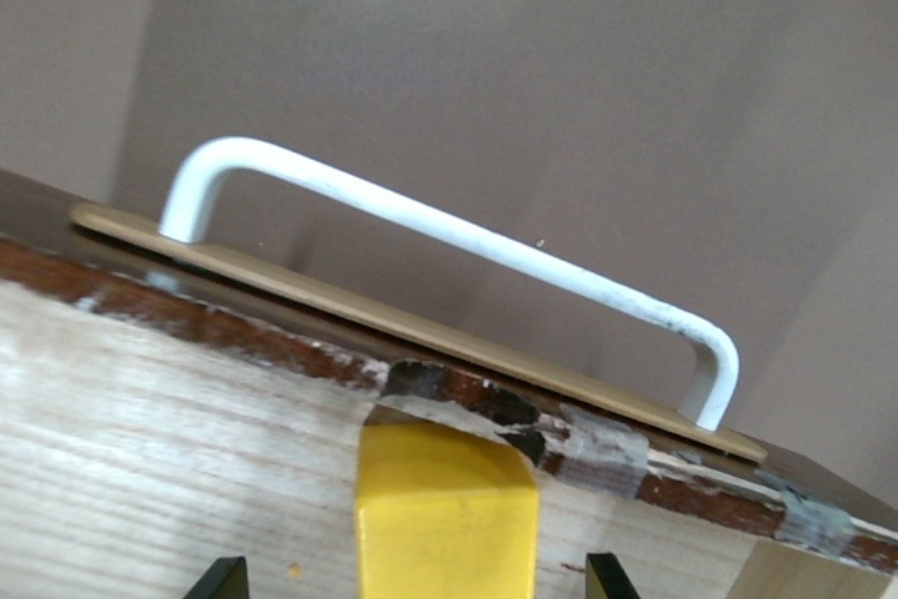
> Looking from the camera, should the label 'the yellow block at (447, 496) is on the left of the white handle' be rejected?
Yes.
> Should a gripper that must stay clear of the yellow block at (447, 496) avoid moving left from the white handle, as seen by the camera?
No.
> Sweeping upward from the bottom border of the picture, would the yellow block at (447, 496) be reached before the white handle?
Yes.
